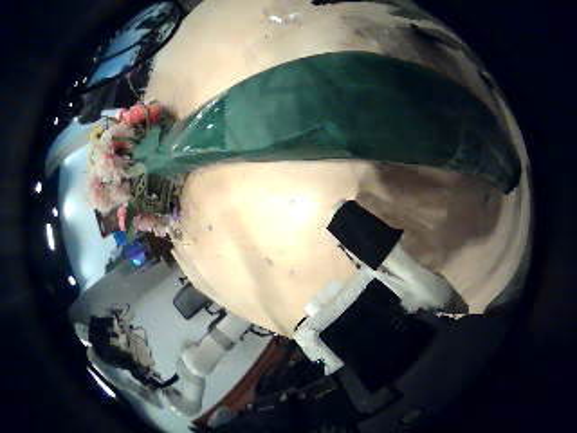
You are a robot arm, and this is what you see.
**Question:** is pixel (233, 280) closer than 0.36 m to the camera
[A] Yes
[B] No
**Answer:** A

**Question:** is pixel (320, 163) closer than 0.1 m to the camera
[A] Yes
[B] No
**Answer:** A

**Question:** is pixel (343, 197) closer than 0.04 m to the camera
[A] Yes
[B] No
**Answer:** B

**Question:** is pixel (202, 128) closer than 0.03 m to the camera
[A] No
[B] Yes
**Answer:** A

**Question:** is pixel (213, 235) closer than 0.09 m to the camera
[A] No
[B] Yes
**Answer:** A

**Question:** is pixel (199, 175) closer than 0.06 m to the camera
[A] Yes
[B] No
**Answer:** B

